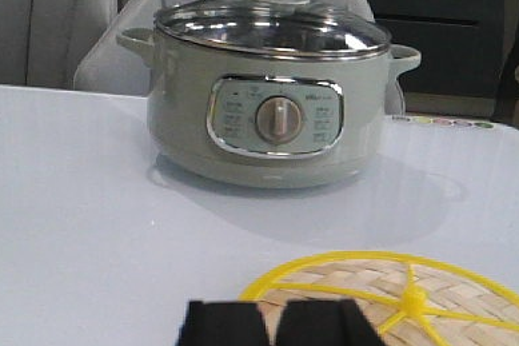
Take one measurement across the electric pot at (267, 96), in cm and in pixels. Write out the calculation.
Actual size ≈ 18.2 cm
Edge pixels: (267, 1), (272, 186)
Size in pixels = sqrt((272 - 267)^2 + (186 - 1)^2) = 185 px
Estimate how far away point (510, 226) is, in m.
0.609
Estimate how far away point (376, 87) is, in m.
0.623
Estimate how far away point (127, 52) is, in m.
0.972
